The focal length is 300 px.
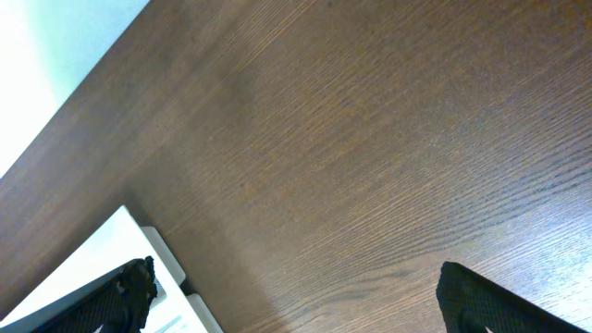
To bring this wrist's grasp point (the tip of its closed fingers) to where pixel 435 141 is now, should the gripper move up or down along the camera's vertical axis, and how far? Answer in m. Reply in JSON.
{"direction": "up", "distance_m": 0.056}

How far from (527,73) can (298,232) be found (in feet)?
0.835

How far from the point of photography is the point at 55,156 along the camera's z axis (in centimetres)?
43.7

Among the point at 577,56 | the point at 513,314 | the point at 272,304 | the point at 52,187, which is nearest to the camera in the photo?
the point at 513,314

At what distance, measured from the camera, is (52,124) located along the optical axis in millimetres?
434

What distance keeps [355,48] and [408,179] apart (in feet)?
0.448

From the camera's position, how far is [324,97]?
30.5 centimetres

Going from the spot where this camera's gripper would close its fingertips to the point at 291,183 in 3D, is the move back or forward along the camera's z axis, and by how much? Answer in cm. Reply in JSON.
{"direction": "forward", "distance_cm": 22.9}

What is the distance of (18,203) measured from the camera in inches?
18.62

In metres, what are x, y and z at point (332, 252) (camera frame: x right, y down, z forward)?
(0.041, 0.092, 0.316)

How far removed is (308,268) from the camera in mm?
326

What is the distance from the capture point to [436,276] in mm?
285

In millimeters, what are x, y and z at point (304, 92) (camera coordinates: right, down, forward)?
(12, -75, 311)

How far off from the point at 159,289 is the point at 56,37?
32.3 cm

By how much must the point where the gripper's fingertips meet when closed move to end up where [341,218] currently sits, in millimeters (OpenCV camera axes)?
(50, 20, 215)

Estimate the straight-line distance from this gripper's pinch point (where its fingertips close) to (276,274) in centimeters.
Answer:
26.1

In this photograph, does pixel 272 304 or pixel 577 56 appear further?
pixel 272 304

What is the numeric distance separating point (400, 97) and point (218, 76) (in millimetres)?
198

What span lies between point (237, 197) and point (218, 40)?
0.179 meters

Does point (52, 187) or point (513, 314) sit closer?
point (513, 314)

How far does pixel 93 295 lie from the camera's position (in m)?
0.068

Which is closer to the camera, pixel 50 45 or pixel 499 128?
pixel 499 128

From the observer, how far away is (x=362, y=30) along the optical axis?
287 millimetres

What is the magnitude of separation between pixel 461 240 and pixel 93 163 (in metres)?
0.460

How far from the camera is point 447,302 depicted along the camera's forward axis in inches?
3.51

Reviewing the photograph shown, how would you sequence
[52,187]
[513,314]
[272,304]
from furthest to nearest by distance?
[52,187], [272,304], [513,314]

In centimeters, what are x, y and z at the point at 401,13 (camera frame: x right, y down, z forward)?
(10.0, -14.0, 27.5)
